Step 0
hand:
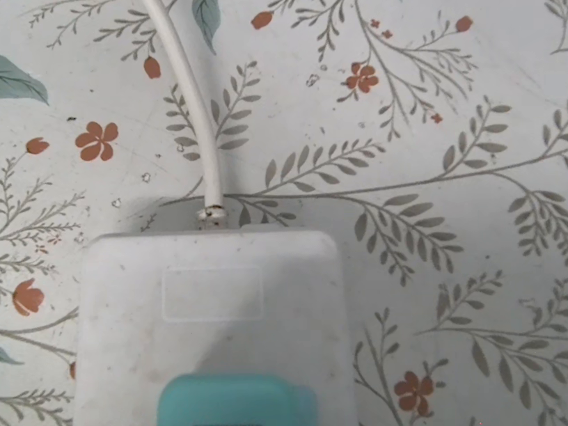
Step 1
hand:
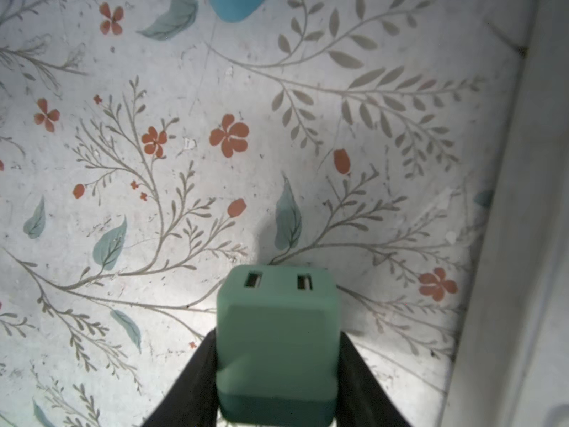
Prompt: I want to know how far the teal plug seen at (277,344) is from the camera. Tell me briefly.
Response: I'd say 76 mm.

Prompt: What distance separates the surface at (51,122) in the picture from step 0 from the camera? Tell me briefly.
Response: The surface at (51,122) in the picture from step 0 sits about 176 mm away.

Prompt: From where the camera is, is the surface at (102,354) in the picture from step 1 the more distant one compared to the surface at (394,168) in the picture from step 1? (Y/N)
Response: Y

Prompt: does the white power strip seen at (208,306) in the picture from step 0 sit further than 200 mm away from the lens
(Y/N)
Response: N

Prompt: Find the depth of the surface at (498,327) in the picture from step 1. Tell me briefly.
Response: 82 mm.

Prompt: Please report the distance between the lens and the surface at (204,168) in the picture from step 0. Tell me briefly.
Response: Depth: 167 mm.

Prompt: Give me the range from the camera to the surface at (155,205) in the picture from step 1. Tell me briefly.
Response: Estimated at 113 mm.

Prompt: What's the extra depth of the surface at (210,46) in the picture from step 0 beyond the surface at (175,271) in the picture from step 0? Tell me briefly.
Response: The surface at (210,46) in the picture from step 0 sits 61 mm further back.

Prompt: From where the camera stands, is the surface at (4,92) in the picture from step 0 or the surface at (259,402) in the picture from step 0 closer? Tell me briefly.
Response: The surface at (259,402) in the picture from step 0 is closer to the camera.

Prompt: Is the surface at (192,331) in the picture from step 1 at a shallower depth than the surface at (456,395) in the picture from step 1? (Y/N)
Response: N

